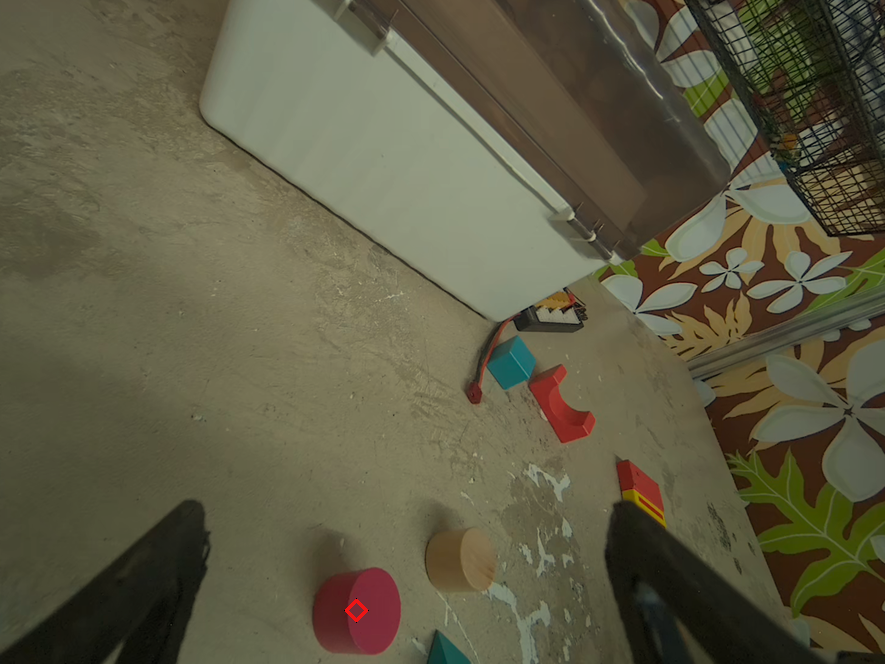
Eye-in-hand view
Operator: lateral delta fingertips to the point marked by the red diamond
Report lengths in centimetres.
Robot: 2.0 left
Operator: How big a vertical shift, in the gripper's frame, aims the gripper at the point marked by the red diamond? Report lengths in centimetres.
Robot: 10.6 down
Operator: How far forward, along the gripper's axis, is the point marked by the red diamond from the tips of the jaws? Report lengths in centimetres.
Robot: 4.0
